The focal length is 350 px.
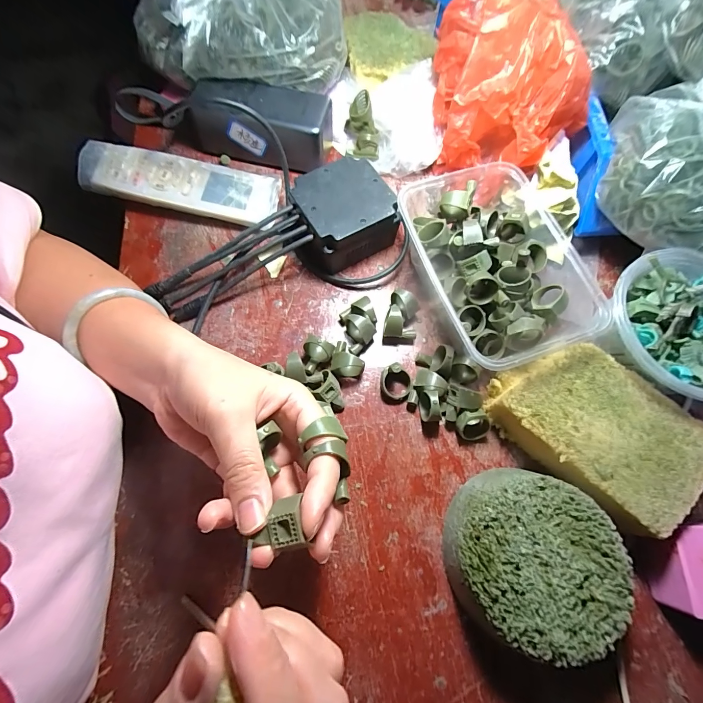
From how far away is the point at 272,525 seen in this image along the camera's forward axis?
0.524 feet

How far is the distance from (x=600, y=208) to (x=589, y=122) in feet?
0.24

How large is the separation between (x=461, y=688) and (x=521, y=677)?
4.1 cm

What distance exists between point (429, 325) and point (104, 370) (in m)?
0.25

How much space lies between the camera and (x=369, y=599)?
0.24 meters

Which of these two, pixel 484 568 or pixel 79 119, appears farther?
pixel 79 119

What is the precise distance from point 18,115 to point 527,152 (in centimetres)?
213.7

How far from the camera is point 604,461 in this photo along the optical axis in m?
0.23

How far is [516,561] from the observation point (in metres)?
0.21

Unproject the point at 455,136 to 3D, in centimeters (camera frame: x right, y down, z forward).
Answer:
(9.2, -19.0, 30.7)

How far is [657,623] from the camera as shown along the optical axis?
0.783 ft

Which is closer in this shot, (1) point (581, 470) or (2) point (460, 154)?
(1) point (581, 470)

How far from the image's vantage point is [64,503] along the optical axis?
18.4cm

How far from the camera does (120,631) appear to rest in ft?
0.76

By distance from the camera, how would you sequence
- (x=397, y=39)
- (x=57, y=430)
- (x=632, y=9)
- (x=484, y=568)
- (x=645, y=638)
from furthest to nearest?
1. (x=397, y=39)
2. (x=632, y=9)
3. (x=645, y=638)
4. (x=484, y=568)
5. (x=57, y=430)

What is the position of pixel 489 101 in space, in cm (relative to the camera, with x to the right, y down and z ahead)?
(11.2, -20.3, 28.1)

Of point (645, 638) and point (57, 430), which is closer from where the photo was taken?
point (57, 430)

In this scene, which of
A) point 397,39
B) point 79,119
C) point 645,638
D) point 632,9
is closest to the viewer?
point 645,638

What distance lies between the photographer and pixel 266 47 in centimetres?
30.2

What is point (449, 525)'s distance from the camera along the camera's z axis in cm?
24.7

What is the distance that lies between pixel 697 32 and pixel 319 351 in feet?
1.21

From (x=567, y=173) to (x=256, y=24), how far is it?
29.4 cm

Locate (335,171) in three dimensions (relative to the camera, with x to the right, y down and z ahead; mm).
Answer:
(-14, -158, 305)
